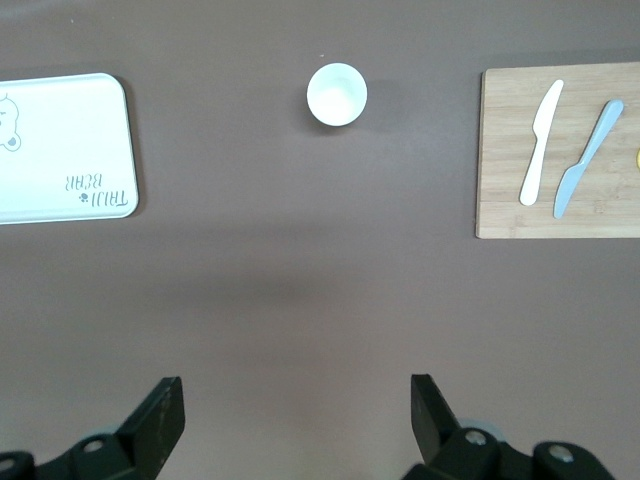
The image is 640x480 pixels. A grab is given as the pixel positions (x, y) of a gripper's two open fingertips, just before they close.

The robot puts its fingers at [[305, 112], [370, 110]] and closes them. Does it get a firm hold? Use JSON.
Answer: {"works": true}

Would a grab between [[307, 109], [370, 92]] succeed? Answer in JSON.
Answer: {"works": true}

